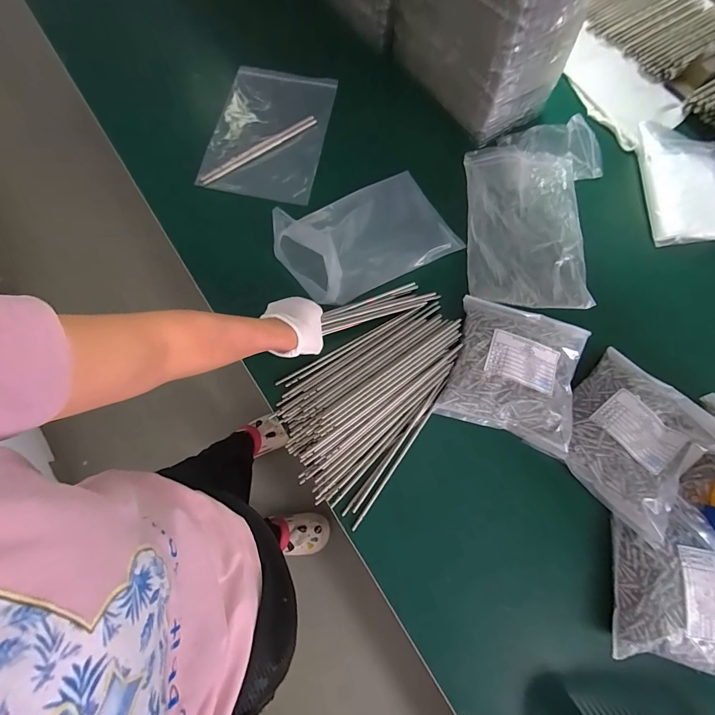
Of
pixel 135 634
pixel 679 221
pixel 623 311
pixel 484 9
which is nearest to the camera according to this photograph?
pixel 135 634

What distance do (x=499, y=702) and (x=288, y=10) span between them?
1330mm

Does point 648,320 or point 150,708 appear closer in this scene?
point 150,708

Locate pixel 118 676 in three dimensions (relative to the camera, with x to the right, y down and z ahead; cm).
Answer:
(-11.8, 15.7, 18.6)

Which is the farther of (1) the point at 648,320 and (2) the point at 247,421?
(2) the point at 247,421

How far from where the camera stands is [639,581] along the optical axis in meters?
0.455

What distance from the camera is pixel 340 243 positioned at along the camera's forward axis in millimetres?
626

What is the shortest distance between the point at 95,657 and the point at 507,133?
854 millimetres

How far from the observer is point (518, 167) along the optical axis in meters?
0.657

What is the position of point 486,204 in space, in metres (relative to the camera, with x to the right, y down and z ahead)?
(0.221, -0.263, 0.648)

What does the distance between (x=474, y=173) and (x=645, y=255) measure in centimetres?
33.9

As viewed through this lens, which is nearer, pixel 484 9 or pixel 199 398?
pixel 484 9

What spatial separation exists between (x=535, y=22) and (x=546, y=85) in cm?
14.7

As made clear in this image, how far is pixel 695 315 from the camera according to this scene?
626mm

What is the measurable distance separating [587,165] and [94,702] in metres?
0.869

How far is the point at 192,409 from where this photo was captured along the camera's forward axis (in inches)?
42.92

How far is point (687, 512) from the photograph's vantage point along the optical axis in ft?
1.575

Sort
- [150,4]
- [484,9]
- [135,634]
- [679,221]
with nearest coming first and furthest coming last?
[135,634] → [484,9] → [679,221] → [150,4]

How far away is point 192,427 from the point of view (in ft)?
3.569

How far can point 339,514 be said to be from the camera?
1.660 ft

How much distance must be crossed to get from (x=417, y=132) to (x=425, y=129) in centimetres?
1.9

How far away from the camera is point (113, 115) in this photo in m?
1.287

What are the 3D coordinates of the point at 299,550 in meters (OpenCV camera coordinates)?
(-0.159, 0.533, 1.049)
